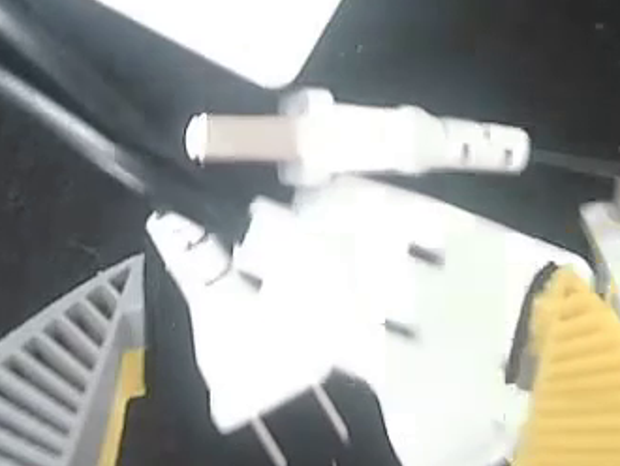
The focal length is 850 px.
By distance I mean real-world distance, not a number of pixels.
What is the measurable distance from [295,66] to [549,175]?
0.051 meters

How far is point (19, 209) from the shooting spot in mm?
139

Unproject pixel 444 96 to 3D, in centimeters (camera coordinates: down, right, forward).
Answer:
(-2.2, 2.2, 14.0)

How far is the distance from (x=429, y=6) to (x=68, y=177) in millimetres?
64

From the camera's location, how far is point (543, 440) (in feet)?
0.317

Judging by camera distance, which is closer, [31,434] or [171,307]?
[31,434]

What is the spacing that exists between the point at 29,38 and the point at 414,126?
0.059m

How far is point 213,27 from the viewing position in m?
0.121

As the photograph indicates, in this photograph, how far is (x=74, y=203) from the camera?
0.457ft

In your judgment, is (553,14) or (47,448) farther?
(553,14)

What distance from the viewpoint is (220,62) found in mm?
124

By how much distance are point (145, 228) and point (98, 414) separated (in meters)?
0.046

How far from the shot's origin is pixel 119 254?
0.471ft

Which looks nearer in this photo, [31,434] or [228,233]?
[31,434]

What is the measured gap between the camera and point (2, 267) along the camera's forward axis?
0.143 m

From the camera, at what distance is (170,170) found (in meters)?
0.137

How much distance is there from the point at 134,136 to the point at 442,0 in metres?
0.053

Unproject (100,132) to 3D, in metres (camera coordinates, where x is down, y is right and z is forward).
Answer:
(-0.016, -0.033, 0.133)

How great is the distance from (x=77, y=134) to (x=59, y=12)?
19 millimetres

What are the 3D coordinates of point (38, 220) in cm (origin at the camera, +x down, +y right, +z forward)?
(-0.2, -4.5, 14.0)

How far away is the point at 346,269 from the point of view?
0.134m
